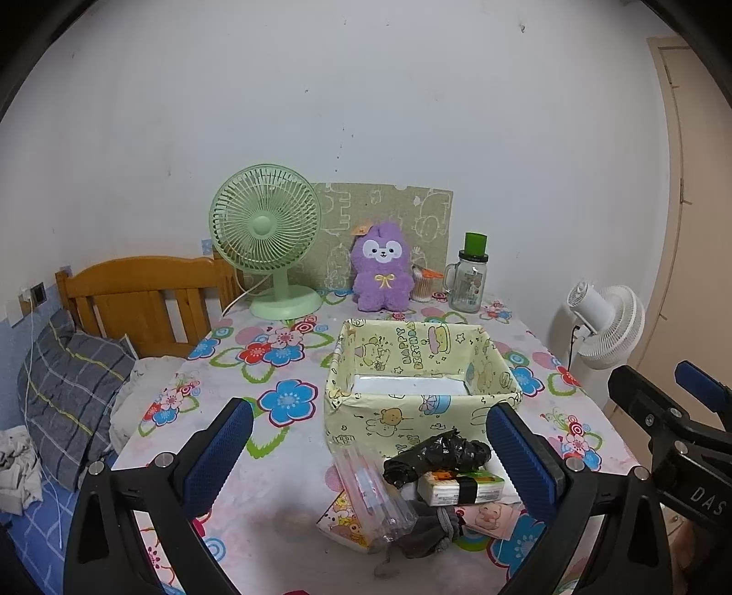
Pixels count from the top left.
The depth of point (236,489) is 233 millimetres.
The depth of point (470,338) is 375 millimetres.
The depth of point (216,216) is 439 millimetres.
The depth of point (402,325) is 372 millimetres.
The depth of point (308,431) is 319 millimetres.
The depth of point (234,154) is 574 millimetres.
